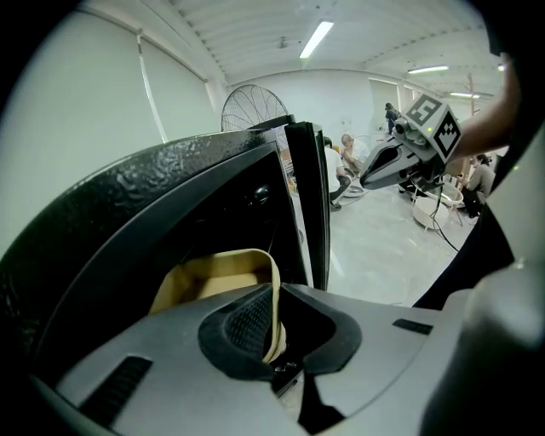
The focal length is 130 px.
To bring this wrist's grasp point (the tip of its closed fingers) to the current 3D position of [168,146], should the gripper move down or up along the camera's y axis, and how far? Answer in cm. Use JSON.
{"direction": "up", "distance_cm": 8.8}

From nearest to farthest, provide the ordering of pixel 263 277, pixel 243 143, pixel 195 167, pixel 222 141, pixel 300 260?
1. pixel 195 167
2. pixel 222 141
3. pixel 243 143
4. pixel 263 277
5. pixel 300 260

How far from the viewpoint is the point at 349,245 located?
1.154m

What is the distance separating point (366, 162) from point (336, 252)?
1.111 metres

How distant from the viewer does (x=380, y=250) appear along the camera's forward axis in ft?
3.297

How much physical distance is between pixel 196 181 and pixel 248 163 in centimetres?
6.5

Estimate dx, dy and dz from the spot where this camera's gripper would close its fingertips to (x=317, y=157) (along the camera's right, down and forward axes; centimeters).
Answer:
(7.0, -16.3, 9.9)

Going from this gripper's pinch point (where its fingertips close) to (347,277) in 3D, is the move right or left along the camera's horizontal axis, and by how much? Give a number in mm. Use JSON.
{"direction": "right", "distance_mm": 605}

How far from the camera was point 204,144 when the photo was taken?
0.222 feet

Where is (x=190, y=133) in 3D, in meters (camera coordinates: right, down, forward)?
(-0.971, -1.011, 1.188)

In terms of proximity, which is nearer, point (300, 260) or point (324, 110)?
point (300, 260)

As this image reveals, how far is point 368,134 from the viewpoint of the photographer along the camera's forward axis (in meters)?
2.733

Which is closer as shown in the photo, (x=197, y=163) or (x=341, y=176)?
(x=197, y=163)

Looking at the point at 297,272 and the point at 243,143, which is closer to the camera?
the point at 243,143

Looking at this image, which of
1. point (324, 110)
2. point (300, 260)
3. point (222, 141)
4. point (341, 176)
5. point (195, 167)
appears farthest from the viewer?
point (324, 110)

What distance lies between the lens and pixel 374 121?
251.8cm

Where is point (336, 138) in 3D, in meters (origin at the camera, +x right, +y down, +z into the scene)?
(1.783, -2.272, 3.042)

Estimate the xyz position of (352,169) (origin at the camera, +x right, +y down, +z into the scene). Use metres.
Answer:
(1.680, -1.042, 2.358)

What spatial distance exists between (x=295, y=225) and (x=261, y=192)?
0.118m

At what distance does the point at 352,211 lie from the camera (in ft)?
5.051

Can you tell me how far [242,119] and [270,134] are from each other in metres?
0.808

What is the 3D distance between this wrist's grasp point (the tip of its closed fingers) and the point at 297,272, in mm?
333

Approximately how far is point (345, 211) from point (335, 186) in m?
0.410

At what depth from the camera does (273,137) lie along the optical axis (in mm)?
197

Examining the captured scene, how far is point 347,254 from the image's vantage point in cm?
109.1

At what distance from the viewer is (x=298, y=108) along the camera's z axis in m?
2.819

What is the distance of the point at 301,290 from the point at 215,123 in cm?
278.4
